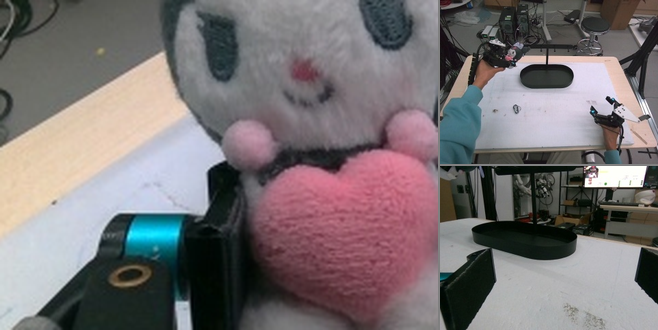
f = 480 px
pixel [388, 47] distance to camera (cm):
6.3
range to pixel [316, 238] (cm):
6.2
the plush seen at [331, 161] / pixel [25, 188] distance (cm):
33.1
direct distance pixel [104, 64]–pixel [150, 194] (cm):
109.3
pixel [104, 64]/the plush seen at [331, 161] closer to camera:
plush seen at [331, 161]
